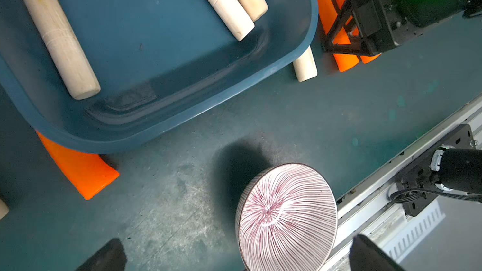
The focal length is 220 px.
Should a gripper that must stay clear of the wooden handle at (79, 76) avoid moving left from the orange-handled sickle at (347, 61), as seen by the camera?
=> yes
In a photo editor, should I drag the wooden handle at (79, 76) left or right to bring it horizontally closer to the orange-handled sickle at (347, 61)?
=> right
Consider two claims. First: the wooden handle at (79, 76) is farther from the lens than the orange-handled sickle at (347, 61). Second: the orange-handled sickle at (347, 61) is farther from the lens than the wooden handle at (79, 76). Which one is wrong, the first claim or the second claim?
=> the first claim
